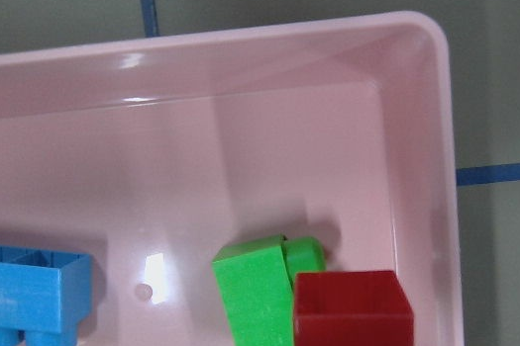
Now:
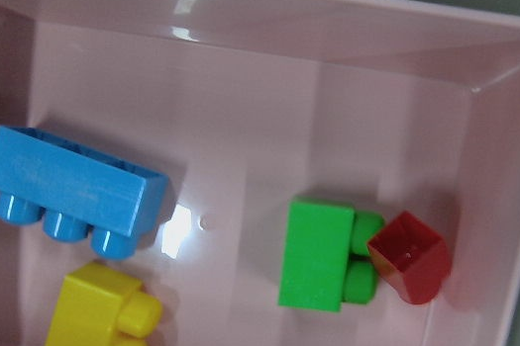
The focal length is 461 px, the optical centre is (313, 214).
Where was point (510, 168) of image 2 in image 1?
[423, 169]
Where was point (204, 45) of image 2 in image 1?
[89, 111]
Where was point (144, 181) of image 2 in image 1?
[58, 271]
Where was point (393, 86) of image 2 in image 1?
[297, 102]
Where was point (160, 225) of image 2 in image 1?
[98, 307]
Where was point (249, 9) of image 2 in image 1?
[96, 73]
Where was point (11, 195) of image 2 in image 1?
out of view
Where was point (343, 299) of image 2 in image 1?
hidden
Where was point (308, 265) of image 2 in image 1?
[252, 315]
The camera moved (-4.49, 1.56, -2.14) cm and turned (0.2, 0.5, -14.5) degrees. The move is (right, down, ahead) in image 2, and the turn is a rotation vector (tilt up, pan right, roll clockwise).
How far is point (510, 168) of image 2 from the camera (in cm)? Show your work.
Same point in image 1: (423, 169)
Lens distortion: small
Corrected for the turn = (423, 169) rotated by (-0.2, -0.5, 14.5) degrees = (426, 199)
Parallax in x = 426 - 510 = -84 px
Pixels from centre = 426 - 313 = 113 px
Depth = (focal length * move right - pixels from centre * move ahead) / parallax = (461 * (-4.49) - 113 * (-2.14)) / (-84) = (-2069.89 - (-241.82)) / (-84) = -1828.07 / (-84) = 21.8 cm
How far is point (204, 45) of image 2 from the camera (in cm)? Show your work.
Same point in image 1: (89, 111)
Lens distortion: small
Corrected for the turn = (89, 111) rotated by (-0.2, -0.5, 14.5) degrees = (117, 59)
Parallax in x = 117 - 204 = -87 px
Pixels from centre = 117 - 313 = -196 px
Depth = (focal length * move right - pixels from centre * move ahead) / parallax = (461 * (-4.49) - (-196) * (-2.14)) / (-87) = (-2069.89 - 419.44) / (-87) = -2489.33 / (-87) = 28.6 cm
